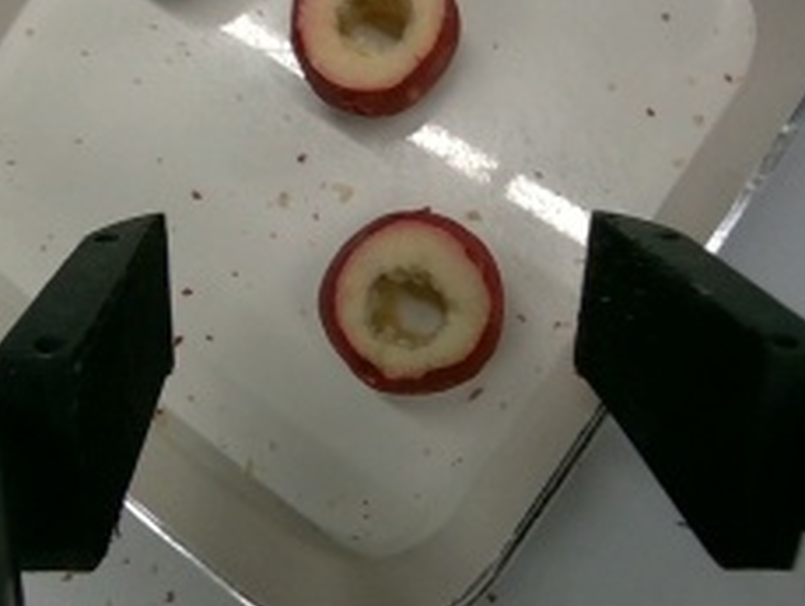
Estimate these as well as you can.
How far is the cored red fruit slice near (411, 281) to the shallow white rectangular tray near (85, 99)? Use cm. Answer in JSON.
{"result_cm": 8.2}
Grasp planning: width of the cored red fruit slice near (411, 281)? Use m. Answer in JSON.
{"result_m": 0.029}
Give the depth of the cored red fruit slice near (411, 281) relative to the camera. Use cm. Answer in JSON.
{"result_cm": 12.6}
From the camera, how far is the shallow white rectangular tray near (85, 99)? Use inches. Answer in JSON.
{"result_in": 6.4}
